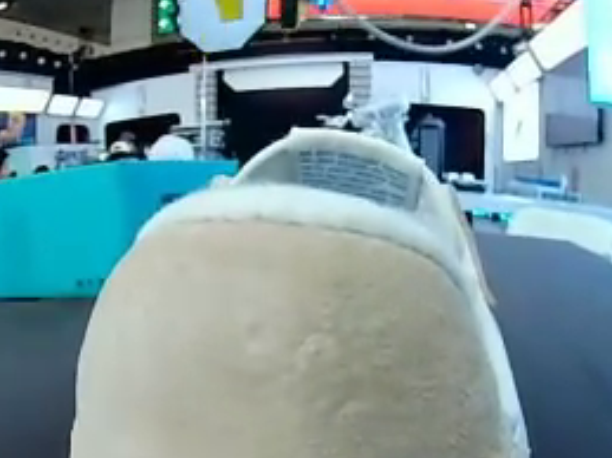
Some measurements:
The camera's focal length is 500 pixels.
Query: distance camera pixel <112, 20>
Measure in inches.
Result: From the lens, pixel <112, 20> is about 279.4 in away.
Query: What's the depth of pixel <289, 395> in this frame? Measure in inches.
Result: The z-distance from the camera to pixel <289, 395> is 2.3 in.
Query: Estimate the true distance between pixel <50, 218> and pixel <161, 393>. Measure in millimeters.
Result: A string stretched from pixel <50, 218> to pixel <161, 393> would measure 490 mm.
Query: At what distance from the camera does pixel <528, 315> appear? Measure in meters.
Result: From the viewpoint of this photo, pixel <528, 315> is 0.428 m away.
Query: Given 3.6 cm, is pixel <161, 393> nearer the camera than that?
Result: No
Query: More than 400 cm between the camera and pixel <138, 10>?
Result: Yes
